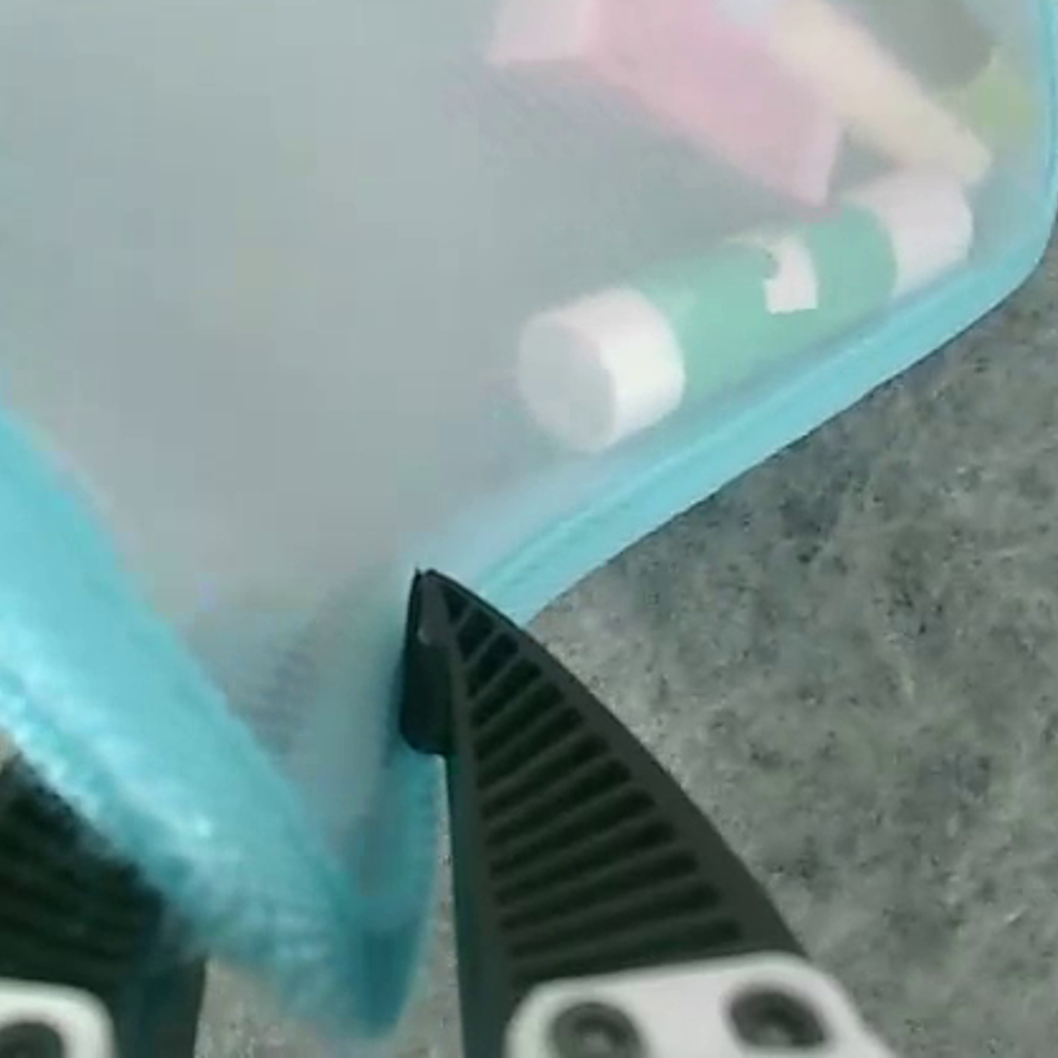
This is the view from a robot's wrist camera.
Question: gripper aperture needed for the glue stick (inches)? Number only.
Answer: 0.8

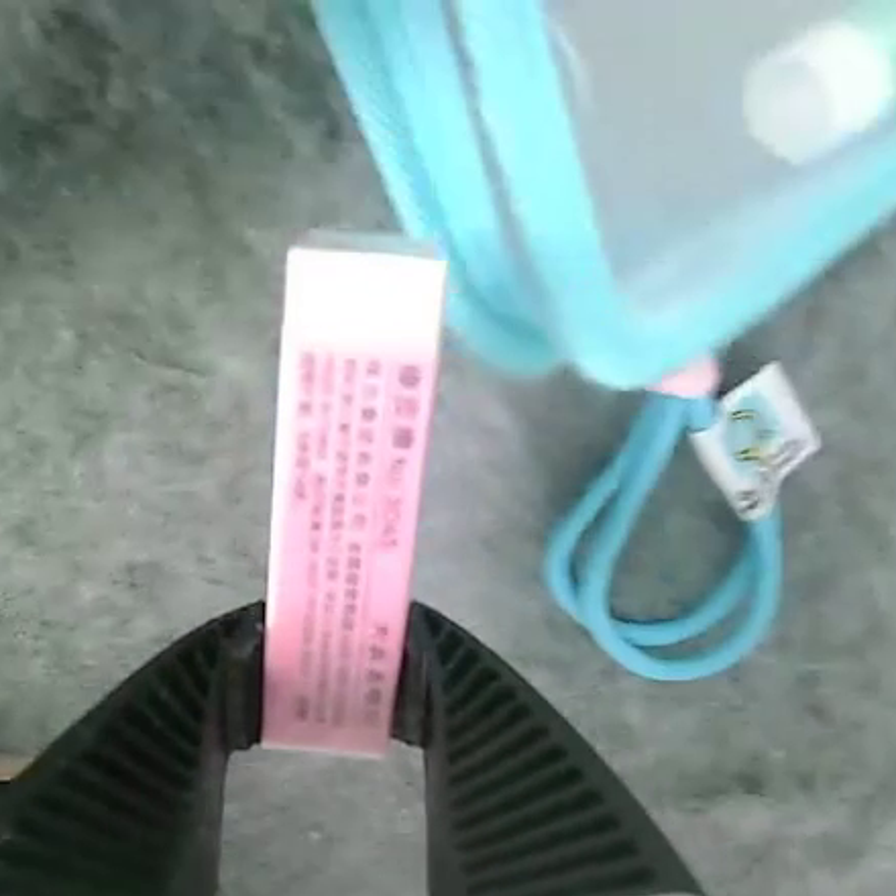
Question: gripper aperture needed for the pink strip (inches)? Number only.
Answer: 0.7

